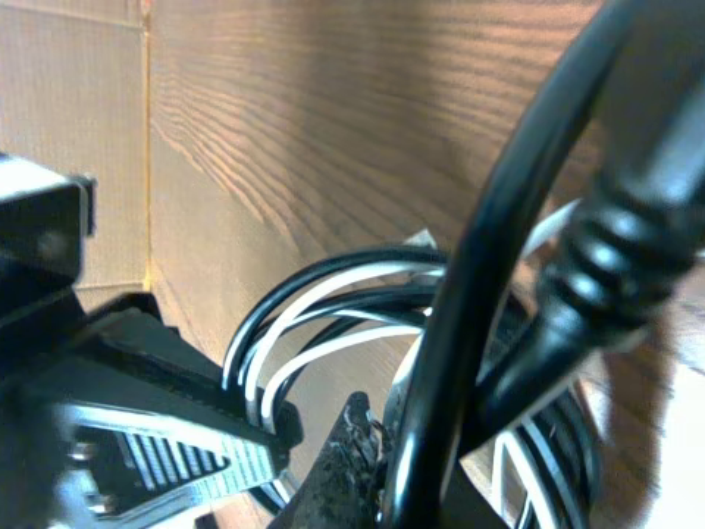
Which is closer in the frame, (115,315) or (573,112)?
(573,112)

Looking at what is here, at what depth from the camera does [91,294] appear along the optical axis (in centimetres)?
76.5

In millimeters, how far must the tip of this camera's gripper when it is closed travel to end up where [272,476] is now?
66

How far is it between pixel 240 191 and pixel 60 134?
0.42 metres

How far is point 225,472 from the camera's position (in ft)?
0.49

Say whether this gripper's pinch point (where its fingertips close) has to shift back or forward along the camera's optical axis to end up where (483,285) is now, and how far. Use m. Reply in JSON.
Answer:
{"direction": "back", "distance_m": 0.034}

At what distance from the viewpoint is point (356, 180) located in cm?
23.8

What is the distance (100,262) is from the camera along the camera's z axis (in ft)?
2.47

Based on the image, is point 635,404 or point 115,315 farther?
point 115,315

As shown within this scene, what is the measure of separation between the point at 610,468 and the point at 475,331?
106 mm

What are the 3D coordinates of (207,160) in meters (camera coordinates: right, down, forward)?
(-0.136, -0.098, 0.457)

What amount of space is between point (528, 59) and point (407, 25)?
0.222ft

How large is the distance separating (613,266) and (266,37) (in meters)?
0.32

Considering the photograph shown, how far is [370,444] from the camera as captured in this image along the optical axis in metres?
0.08

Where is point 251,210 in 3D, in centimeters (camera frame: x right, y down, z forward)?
(-7.6, -4.1, 36.7)

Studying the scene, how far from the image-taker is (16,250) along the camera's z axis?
0.488 feet

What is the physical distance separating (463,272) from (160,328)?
0.493 ft

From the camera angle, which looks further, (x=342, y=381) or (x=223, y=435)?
(x=342, y=381)

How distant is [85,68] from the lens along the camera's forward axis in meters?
0.64

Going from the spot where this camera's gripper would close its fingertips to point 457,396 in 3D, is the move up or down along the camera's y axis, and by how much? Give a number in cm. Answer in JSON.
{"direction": "up", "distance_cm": 1.7}

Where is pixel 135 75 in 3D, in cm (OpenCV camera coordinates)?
(-30.2, -26.4, 67.6)

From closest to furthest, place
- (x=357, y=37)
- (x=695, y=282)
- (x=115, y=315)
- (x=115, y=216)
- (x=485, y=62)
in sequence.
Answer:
1. (x=695, y=282)
2. (x=485, y=62)
3. (x=115, y=315)
4. (x=357, y=37)
5. (x=115, y=216)

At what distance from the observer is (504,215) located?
0.06 m

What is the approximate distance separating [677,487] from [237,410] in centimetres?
12.7

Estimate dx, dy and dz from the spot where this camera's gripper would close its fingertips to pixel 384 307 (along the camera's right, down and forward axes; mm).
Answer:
(5, -21, 51)

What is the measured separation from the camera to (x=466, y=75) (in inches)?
6.68

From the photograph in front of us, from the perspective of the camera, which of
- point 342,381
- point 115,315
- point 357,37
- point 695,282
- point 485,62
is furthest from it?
point 342,381
